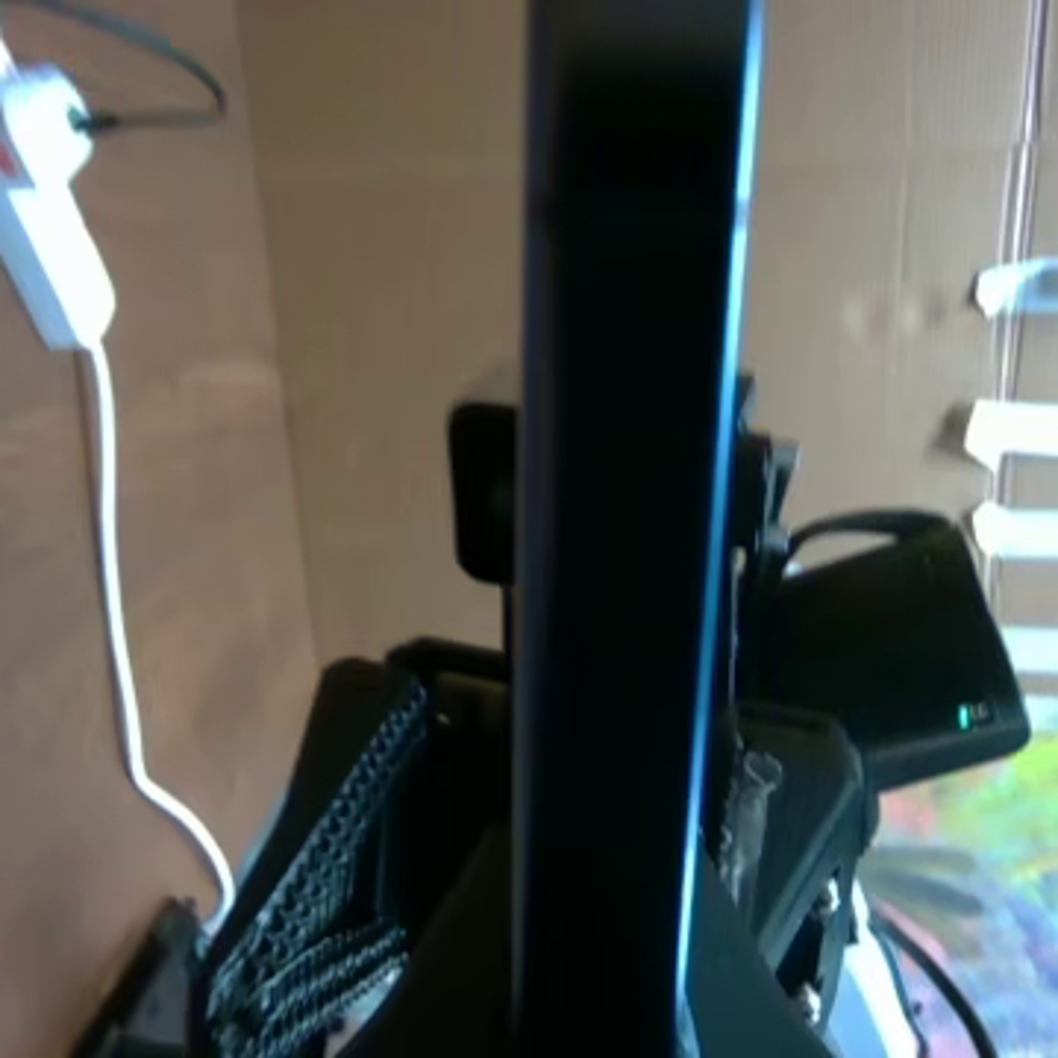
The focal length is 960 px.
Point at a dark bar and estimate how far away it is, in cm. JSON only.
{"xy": [642, 69], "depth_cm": 4.7}
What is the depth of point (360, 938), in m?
0.182
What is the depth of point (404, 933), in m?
0.198
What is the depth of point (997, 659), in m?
0.240
